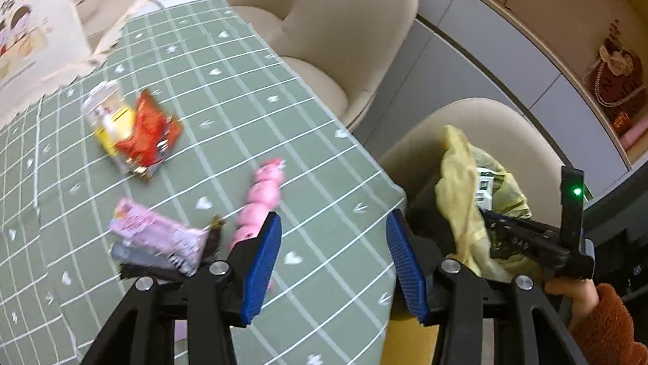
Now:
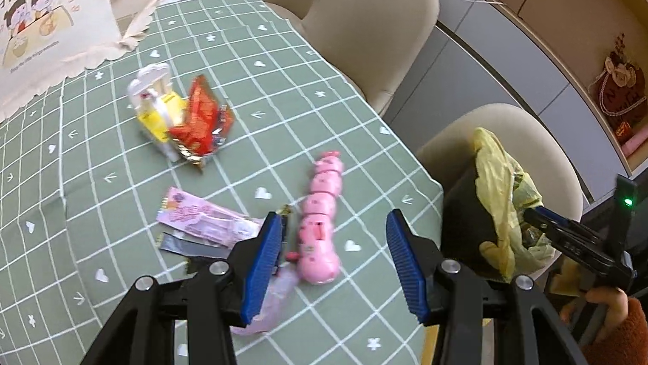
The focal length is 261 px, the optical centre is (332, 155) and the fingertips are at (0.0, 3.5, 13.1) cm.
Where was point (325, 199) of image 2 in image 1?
[258, 210]
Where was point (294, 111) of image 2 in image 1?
[244, 118]
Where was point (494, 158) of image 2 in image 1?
[457, 160]
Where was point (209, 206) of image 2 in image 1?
[153, 216]
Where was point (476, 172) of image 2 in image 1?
[439, 175]
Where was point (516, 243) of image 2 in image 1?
[482, 255]
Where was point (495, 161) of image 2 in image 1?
[458, 163]
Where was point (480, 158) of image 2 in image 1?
[444, 160]
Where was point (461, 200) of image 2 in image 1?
[425, 207]
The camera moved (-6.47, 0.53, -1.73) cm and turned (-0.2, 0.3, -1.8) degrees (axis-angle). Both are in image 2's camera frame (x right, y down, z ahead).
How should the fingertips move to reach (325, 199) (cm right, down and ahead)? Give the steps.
Match in image 1: (258, 210)
Lens distortion: small
Corrected for the turn = (258, 210) rotated by (0.2, -0.3, 1.8) degrees = (255, 207)
Disparity in x = 255 - 325 = -70 px
Pixels from centre = 255 - 332 = -77 px
Depth = (focal length * move right - pixels from centre * move ahead) / disparity = (261 * (-6.47) - (-77) * (-1.73)) / (-70) = (-1688.67 - 133.21) / (-70) = -1821.88 / (-70) = 26.0 cm
Right of the camera = (x - centre x) * depth / focal length = (325 - 332) * 26.0 / 261 = -0.7 cm
Down from the camera = (y - centre y) * depth / focal length = (199 - 155) * 26.0 / 261 = 4.4 cm
Offset = (right, down, depth) - fingertips = (-0.7, 4.4, 26.0) - (0.0, 3.5, 13.1) = (-0.7, 0.9, 12.9) cm
Would closing now pinch that exact spot? no
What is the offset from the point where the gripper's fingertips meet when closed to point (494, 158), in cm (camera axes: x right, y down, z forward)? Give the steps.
Match in image 1: (457, 160)
Lens distortion: too large to triangulate
Depth ~ 26.4 cm
Right of the camera ~ 19.1 cm
Down from the camera ~ 0.4 cm
Offset = (right, down, depth) - fingertips = (19.1, 0.4, 26.4) - (0.0, 3.5, 13.1) = (19.1, -3.1, 13.3) cm
Would closing now pinch that exact spot? no
